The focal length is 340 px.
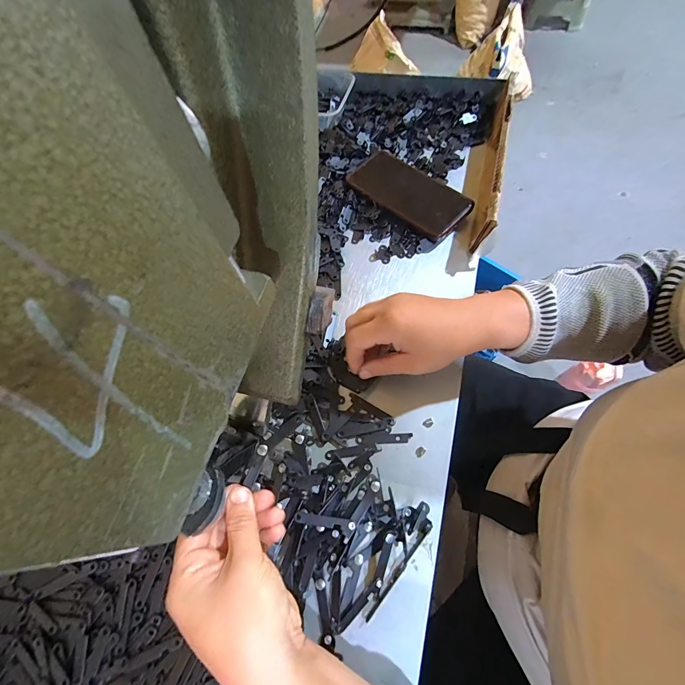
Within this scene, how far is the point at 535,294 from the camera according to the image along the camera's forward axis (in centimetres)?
30.6

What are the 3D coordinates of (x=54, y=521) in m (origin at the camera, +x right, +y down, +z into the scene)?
(-0.054, 0.033, 0.063)

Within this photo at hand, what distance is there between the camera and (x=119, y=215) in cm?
6.4

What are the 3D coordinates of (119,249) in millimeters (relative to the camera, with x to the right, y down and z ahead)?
(-43, -18, 65)

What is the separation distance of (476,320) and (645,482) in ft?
0.522

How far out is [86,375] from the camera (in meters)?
0.064

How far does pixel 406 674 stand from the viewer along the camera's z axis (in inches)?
10.10

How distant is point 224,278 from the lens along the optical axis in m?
0.102

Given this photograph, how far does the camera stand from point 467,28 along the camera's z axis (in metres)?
2.066

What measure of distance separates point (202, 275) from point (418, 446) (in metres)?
0.284

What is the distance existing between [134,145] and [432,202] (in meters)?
0.415

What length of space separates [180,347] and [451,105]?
61.3cm

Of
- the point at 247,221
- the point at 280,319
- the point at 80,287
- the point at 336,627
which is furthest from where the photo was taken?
the point at 336,627

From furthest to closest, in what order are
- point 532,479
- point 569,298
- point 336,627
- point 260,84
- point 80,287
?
point 532,479
point 569,298
point 336,627
point 260,84
point 80,287

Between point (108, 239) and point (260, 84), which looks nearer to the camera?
point (108, 239)

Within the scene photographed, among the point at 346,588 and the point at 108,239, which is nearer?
the point at 108,239

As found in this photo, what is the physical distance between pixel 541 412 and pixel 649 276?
0.770 ft

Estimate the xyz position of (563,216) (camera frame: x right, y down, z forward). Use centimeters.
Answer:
(96.8, -55.1, 149.0)

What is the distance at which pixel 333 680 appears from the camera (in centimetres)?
21.2

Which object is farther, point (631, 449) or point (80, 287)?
point (631, 449)

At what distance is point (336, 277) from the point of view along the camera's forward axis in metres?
0.418

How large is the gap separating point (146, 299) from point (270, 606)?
0.720 feet

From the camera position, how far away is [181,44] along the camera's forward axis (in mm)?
101
